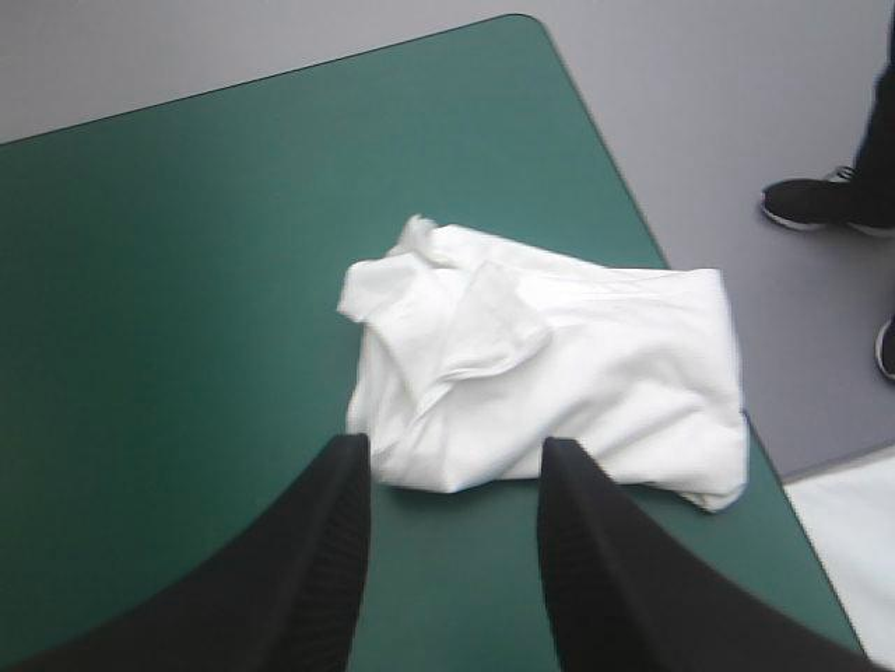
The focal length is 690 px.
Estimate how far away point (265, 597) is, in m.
0.071
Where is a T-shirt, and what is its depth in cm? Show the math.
Position in the image: (560, 380)
Edges: (360, 350), (740, 375)
Size in the image = √((740 - 360)² + (375 - 350)²) = 381 px
Physical size ≈ 26.7 cm
Distance from the camera = focal length × physical size / size in the image = 690 × 26.7 / 381 = 48.4 cm
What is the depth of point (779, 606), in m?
0.419
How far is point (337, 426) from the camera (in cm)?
48.5
